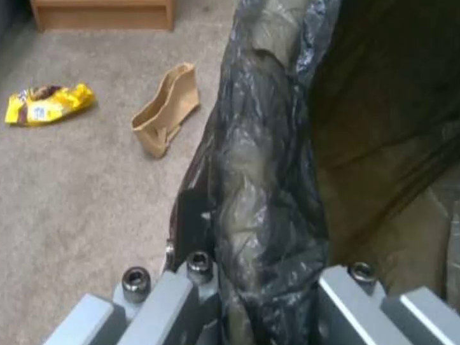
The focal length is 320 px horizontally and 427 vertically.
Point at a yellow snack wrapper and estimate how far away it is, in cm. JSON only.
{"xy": [48, 102], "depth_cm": 66.4}
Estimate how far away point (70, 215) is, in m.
0.538
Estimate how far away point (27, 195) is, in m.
0.567
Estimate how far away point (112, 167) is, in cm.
60.0
